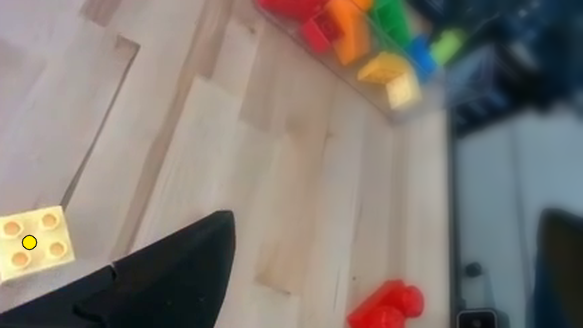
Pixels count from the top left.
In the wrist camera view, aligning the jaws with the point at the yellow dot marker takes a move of 17.6 cm left and 6.6 cm down.
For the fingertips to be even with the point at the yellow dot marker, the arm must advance 9.7 cm.
